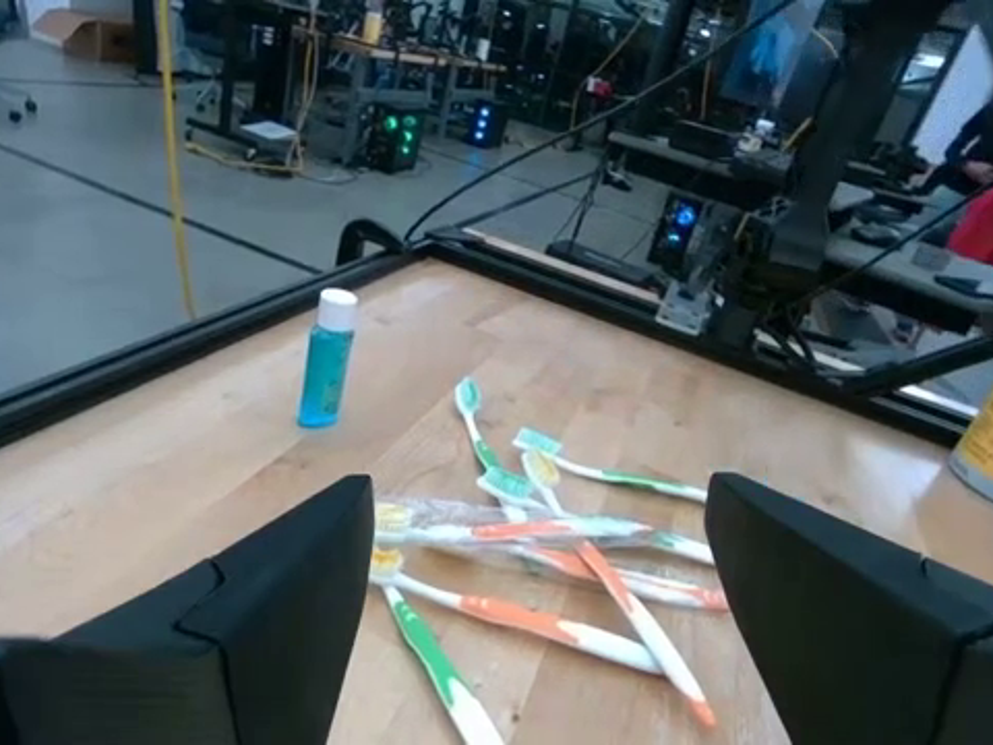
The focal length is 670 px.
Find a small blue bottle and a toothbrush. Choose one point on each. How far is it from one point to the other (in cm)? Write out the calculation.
Small blue bottle: at (338, 303), depth ~ 41.2 cm
Toothbrush: at (582, 638), depth ~ 32.7 cm
Offset across the image ~ 22.1 cm
Depth offset = 41.2 - 32.7 = 8.5 cm
Distance = sqrt(offset across the image**2 + depth offset**2) = sqrt(22.1**2 + 8.5**2) = 23.7 cm
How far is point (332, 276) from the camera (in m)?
0.658
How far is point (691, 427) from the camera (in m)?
0.584
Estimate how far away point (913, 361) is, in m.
0.687
